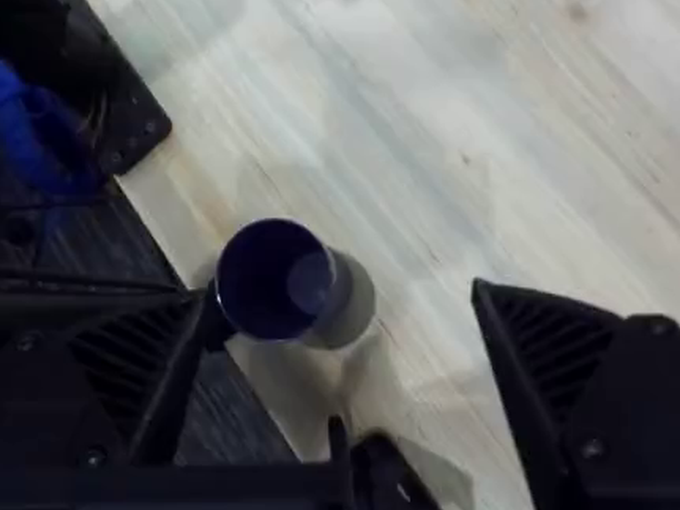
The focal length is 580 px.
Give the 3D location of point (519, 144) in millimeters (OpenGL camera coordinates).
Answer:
(130, 80, -419)

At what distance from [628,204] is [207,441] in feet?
3.878

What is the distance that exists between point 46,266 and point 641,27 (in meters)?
1.533

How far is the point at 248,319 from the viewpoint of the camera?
365 mm

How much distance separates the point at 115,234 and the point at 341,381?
122.0cm

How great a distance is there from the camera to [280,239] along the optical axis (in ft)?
1.286

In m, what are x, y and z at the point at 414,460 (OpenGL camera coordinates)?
(0.054, -0.150, -0.424)

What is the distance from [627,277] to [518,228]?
7.9 centimetres

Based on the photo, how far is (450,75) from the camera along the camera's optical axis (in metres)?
0.435

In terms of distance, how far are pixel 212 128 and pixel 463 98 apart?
8.13 inches

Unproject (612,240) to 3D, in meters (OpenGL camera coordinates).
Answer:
(0.188, 0.010, -0.399)

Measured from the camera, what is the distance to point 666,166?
0.393 meters

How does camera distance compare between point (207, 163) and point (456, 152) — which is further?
point (207, 163)

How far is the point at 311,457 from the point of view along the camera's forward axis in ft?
1.457

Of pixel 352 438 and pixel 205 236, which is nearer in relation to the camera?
pixel 352 438

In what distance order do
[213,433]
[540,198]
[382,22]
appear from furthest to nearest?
[213,433]
[382,22]
[540,198]

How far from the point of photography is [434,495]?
41.9cm

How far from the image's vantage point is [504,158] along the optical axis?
421 millimetres

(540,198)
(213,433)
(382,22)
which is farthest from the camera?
(213,433)

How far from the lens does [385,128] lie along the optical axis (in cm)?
44.6

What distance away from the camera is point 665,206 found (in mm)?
392

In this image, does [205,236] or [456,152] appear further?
[205,236]

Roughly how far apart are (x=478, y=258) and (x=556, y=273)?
0.177 feet
